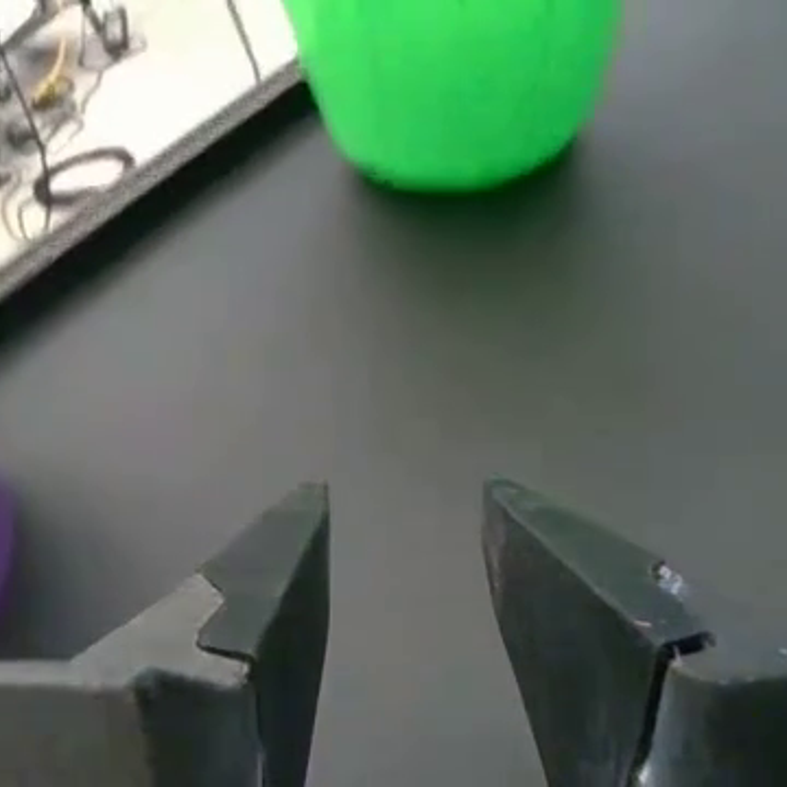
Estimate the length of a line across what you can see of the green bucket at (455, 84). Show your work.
Physical size ≈ 11.1 cm
Opposite edges: (315, 95), (595, 95)
Size in pixels = 595 - 315 = 280 px
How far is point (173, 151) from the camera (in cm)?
33.7
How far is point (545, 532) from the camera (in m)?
0.085
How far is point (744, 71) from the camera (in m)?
0.315
